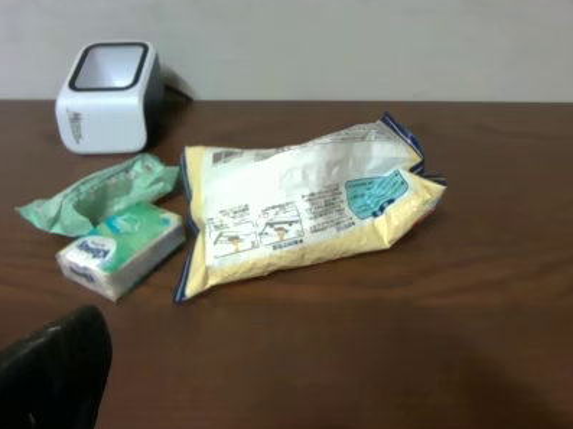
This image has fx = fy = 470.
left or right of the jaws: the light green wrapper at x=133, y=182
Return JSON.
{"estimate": "left"}
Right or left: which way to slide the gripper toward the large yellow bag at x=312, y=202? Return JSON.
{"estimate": "left"}
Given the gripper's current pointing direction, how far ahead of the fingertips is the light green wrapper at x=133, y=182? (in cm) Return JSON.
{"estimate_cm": 28.1}
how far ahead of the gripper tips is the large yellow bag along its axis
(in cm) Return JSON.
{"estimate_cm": 22.1}
